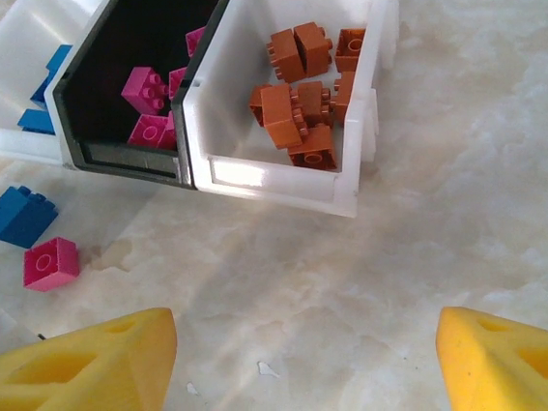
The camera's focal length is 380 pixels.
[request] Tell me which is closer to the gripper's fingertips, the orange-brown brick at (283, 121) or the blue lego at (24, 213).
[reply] The orange-brown brick.
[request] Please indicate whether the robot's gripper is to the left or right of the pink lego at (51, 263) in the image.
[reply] Right.
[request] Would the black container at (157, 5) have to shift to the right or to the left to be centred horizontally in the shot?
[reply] Right.
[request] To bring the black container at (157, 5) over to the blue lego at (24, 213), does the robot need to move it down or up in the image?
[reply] Down.
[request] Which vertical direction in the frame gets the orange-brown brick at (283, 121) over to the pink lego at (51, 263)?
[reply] Down.
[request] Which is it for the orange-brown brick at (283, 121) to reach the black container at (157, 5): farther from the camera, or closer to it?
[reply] Farther.
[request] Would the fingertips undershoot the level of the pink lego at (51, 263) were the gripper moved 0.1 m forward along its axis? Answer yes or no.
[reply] Yes.
